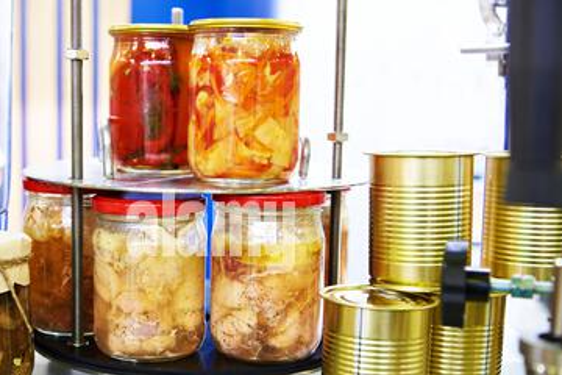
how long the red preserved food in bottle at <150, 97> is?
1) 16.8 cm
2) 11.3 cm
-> 2
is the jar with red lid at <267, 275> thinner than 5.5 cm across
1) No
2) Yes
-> 1
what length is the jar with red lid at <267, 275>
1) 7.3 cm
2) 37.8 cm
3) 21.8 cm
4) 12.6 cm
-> 4
